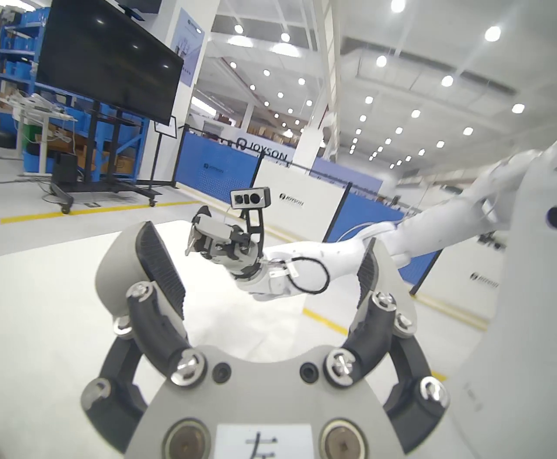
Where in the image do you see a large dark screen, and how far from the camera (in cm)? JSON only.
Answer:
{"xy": [109, 61], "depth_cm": 178.3}

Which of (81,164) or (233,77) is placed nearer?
(81,164)

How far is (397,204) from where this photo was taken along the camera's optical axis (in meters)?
3.079

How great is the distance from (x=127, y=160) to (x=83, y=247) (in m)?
3.114

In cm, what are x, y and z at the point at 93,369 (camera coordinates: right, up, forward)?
(-25.6, -20.1, 27.9)

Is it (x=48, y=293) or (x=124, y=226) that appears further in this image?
(x=124, y=226)

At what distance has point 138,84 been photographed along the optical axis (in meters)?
2.112

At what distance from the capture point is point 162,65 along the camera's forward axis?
2.226 m

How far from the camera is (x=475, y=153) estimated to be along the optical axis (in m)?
5.297

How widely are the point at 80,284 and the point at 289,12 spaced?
510.3 centimetres

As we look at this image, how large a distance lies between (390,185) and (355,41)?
4.330 meters

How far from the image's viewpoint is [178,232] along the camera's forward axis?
0.765 m

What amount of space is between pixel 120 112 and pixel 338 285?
3.247 metres

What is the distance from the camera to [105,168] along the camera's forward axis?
2.585m

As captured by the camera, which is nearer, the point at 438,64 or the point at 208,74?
the point at 438,64

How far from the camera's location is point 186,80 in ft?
10.133

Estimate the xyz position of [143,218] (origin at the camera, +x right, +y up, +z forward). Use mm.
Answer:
(-1459, 129, 2351)

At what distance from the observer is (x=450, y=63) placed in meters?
3.249
